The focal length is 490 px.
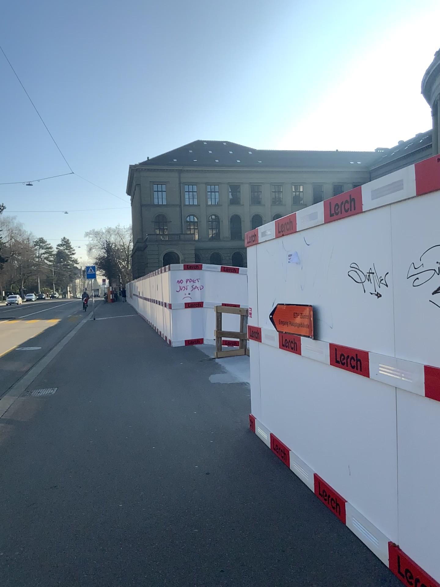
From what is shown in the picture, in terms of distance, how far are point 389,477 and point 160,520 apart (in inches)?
60.3

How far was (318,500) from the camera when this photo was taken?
11.0 feet

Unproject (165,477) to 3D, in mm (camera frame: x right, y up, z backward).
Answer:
(-434, -1525, -3916)

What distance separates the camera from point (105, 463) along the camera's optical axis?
425 centimetres

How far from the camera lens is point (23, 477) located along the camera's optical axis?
403 centimetres

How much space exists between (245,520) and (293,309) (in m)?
1.57

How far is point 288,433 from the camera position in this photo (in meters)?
4.20

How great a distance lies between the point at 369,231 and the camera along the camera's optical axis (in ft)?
9.01

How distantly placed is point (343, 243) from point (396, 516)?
1557mm

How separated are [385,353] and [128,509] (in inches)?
82.1

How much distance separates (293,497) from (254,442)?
1.23m

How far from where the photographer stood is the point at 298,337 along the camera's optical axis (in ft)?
12.5

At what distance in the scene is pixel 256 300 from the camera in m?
4.82

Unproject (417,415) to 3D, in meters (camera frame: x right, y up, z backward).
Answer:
(0.95, -0.61, -2.34)

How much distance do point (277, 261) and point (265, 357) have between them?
0.96 meters

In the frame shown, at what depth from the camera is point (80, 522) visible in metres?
3.24

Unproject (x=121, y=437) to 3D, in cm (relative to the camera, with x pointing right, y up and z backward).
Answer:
(-97, -149, -483)

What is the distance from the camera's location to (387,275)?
2.58m
